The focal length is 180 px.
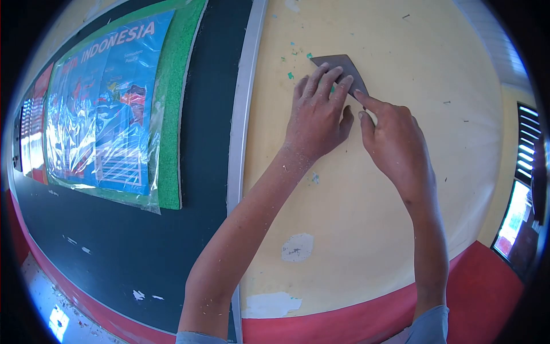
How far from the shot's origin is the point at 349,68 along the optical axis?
225 millimetres

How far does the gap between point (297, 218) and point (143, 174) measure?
286 millimetres

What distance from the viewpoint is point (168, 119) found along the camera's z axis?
221 mm

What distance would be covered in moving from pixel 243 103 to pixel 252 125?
39mm

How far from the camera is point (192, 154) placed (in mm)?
257

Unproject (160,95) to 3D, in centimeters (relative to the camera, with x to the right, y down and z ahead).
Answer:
(-17.6, -12.8, 20.6)

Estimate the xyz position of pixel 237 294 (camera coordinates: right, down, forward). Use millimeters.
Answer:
(-93, 283, 363)

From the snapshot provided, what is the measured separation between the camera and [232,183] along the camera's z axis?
0.28 m

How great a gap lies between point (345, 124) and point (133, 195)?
1.202ft

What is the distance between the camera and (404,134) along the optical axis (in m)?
0.14

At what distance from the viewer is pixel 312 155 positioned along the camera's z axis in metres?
0.24

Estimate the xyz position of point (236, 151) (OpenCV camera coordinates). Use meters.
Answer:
(-0.059, -0.042, 0.262)

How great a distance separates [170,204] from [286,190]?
19.6cm

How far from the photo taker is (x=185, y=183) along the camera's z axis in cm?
26.9

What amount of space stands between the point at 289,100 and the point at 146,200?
0.29 metres

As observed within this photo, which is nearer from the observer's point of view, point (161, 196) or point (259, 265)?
point (161, 196)

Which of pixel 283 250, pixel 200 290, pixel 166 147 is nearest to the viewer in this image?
pixel 200 290

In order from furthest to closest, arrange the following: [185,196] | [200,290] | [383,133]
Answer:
[185,196] > [200,290] > [383,133]

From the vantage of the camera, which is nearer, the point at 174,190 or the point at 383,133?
the point at 383,133

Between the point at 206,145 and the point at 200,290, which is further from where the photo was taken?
the point at 206,145

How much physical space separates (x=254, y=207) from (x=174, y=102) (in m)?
0.19

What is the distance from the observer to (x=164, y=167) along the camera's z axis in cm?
24.1

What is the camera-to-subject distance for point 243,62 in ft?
0.72
